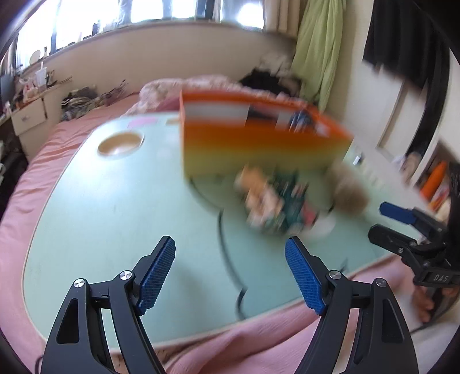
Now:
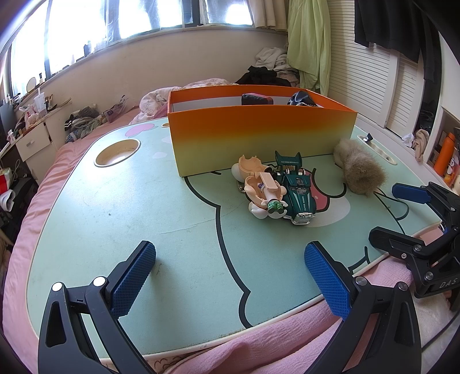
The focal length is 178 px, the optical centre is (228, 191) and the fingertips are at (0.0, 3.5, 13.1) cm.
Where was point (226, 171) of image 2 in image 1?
[229, 176]
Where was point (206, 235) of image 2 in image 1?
[209, 237]
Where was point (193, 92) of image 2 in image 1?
[203, 98]
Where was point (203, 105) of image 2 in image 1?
[211, 113]
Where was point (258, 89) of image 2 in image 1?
[264, 103]
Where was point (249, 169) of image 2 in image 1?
[253, 178]
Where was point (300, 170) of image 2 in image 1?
[297, 184]
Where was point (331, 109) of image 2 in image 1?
[328, 137]
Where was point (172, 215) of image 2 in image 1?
[178, 216]
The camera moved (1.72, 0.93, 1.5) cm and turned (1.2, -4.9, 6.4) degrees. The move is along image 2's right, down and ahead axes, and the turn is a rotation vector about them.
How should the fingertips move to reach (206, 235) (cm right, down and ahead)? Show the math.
In image 1: (209, 237)
Lens distortion: small
Corrected for the turn = (209, 237) rotated by (-1.2, 4.9, -6.4) degrees = (230, 242)
Shift in x = 230 − 206 = 24 px
Pixels from centre = 230 − 228 = 2 px
Depth = (focal length × move right − pixels from centre × move ahead) / shift = (178 × 1.72 − 2 × 1.5) / 24 = (306.16 − 3) / 24 = 303.16 / 24 = 12.6 cm
Right of the camera = (x − centre x) × depth / focal length = (206 − 228) × 12.6 / 178 = -1.6 cm
Down from the camera = (y − centre y) × depth / focal length = (235 − 191) × 12.6 / 178 = 3.1 cm
From the fingertips = (right, down, depth) − fingertips = (-1.6, 3.1, 12.6) − (0.0, 3.5, 13.1) = (-1.6, -0.4, -0.5) cm
Would the fingertips close on that exact spot? yes
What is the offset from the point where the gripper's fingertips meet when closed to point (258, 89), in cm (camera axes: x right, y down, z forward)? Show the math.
In image 1: (264, 103)
Lens distortion: large, but it mostly cancels out here
Corrected for the turn = (264, 103) rotated by (-1.2, 4.9, -6.4) degrees = (270, 102)
Shift in y = 102 − 89 = 13 px
Pixels from centre = 102 − 191 = -89 px
Depth = (focal length × move down − pixels from centre × move ahead) / shift = (178 × 0.93 − (-89) × 1.5) / 13 = (165.54 − (-133.5)) / 13 = 299.04 / 13 = 23.0 cm
Right of the camera ≈ 4.4 cm
Down from the camera ≈ -15.3 cm
From the fingertips = (right, down, depth) − fingertips = (4.4, -15.3, 23.0) − (0.0, 3.5, 13.1) = (4.4, -18.8, 9.9) cm
Would the fingertips close on that exact spot? no
